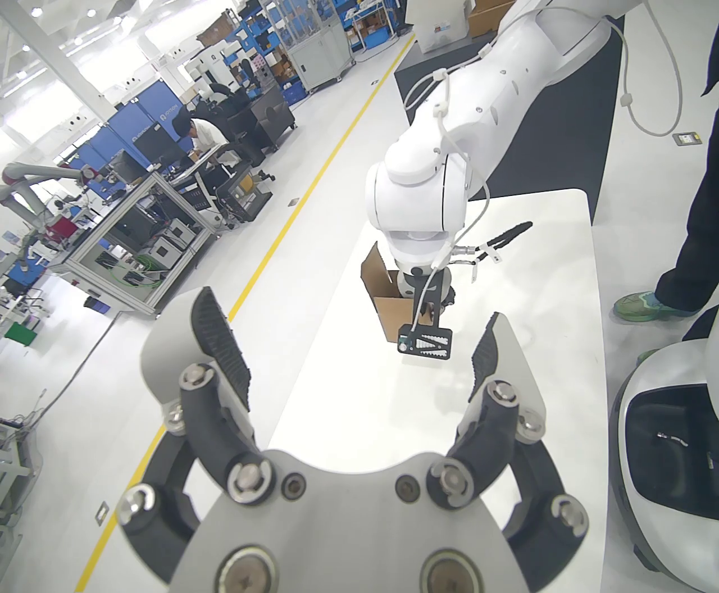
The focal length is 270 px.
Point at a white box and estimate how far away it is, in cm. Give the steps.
Location: (440, 23)
Edge pixels: (413, 26), (468, 26)
Span in the image = 468 − 413 = 55 px
Actual span ≈ 19.6 cm
Distance = focal length × actual span / span in the image = 270 × 19.6 / 55 = 96.2 cm
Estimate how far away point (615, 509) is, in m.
0.675
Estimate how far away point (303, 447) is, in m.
0.562
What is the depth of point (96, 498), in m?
1.664
